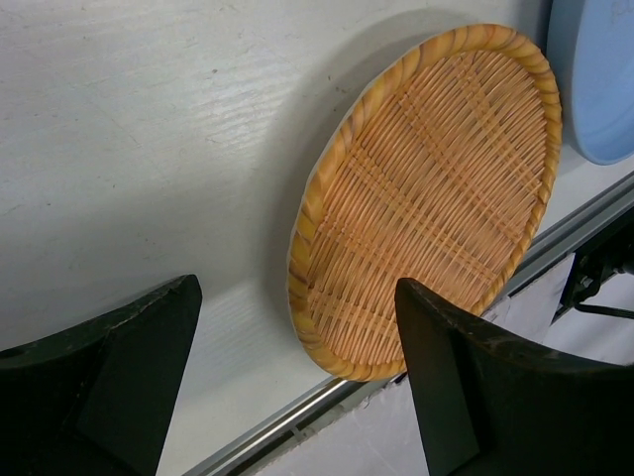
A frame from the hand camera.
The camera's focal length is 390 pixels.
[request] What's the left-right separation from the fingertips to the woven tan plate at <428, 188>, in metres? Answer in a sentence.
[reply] The horizontal offset in the image from the tool tip to the woven tan plate at <428, 188> is 0.062 m to the right.
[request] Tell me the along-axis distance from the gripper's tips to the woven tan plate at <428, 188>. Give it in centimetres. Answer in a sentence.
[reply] To be level with the woven tan plate at <428, 188>, the gripper must still advance 5.6 cm.
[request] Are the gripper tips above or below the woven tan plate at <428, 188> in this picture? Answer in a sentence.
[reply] The gripper tips appear below the woven tan plate at <428, 188> in the picture.
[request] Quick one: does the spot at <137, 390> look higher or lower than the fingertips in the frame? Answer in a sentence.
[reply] The spot at <137, 390> is lower in the frame.
